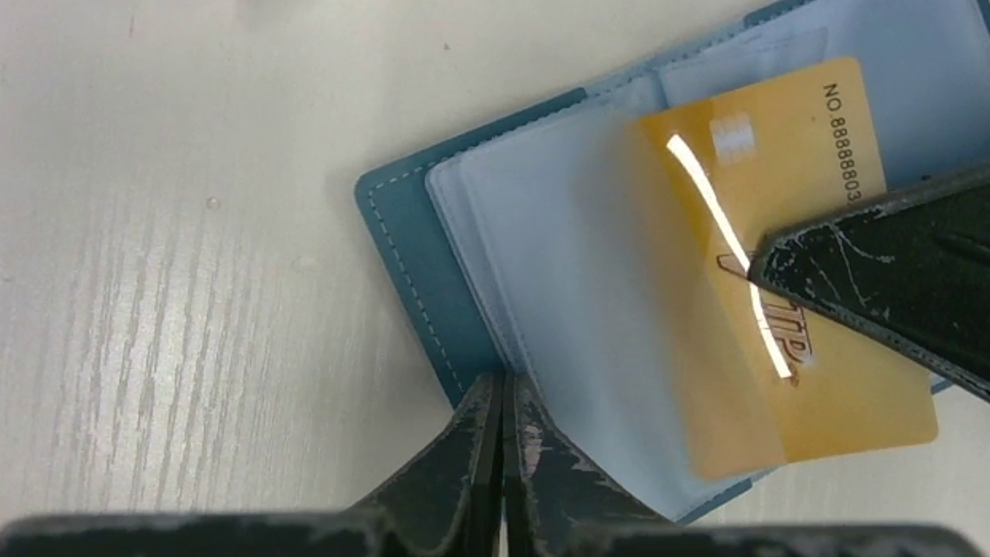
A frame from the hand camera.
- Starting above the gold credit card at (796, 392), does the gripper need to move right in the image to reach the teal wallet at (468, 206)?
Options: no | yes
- no
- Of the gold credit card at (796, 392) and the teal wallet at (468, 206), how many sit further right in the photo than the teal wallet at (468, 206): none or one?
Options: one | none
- one
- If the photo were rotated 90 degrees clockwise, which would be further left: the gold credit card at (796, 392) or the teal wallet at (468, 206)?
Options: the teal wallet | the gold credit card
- the gold credit card
